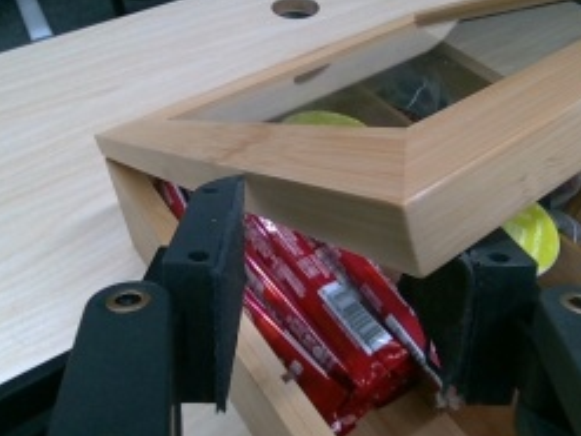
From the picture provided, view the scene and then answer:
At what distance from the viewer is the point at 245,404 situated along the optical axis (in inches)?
8.75

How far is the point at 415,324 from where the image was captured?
208 millimetres

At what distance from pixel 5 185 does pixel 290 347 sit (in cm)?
25.7

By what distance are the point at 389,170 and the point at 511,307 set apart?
2.8 cm

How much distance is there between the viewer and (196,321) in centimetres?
7.5

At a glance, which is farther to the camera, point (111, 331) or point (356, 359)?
point (356, 359)

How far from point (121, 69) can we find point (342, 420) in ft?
1.18

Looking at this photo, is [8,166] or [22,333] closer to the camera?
[22,333]

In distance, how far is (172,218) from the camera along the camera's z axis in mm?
234

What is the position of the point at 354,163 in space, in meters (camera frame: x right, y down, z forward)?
(0.012, -0.010, 0.093)

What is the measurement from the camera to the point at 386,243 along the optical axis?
0.08 m

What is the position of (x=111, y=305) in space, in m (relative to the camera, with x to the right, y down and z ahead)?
(-0.024, 0.012, 0.068)

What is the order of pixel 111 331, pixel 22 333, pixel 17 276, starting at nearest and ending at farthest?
1. pixel 111 331
2. pixel 22 333
3. pixel 17 276

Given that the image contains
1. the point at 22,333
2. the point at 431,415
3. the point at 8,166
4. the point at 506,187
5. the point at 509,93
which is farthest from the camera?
the point at 8,166

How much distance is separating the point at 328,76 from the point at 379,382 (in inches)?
6.25

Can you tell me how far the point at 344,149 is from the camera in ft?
0.33

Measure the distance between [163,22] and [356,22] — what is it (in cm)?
19.2

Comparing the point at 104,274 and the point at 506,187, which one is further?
the point at 104,274

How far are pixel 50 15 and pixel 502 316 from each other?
6.631 feet

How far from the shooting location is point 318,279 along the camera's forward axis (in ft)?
0.73

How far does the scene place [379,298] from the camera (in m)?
0.21

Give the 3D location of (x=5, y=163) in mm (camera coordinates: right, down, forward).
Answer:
(-206, -39, 364)

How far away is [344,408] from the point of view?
0.20 metres
